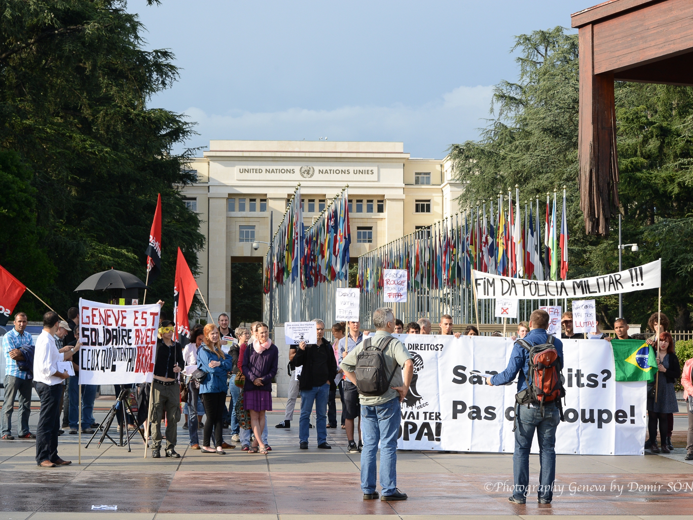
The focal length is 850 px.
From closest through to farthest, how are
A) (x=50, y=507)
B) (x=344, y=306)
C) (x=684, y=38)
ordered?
(x=684, y=38), (x=50, y=507), (x=344, y=306)

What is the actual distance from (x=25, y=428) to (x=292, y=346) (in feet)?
14.1

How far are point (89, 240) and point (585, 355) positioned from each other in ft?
94.1

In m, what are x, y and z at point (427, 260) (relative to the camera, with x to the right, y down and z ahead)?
(2.51, 0.01, 26.51)

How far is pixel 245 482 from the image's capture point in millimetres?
9298

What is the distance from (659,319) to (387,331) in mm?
5919

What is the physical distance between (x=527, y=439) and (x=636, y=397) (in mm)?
4682

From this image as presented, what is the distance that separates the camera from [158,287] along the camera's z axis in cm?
4151

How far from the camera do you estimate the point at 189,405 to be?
1331 cm

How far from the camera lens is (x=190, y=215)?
46.7m

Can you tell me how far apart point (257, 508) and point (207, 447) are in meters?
4.29

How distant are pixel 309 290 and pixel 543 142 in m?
16.4

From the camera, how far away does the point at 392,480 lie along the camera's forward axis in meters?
8.22

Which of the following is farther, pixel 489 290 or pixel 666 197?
pixel 666 197

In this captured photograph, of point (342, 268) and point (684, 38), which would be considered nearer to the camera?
point (684, 38)

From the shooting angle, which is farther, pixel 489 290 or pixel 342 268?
pixel 342 268

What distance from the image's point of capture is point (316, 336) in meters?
13.3

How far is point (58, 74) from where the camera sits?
3291 centimetres

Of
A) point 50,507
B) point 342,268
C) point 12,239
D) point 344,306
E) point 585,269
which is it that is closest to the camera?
point 50,507

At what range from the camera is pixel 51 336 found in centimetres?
1041

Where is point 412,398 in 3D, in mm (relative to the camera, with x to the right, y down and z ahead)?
(939, 1950, 12078)

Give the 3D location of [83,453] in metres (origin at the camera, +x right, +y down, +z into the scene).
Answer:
(-3.56, 2.61, 11.56)

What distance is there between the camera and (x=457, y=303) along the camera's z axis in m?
25.3
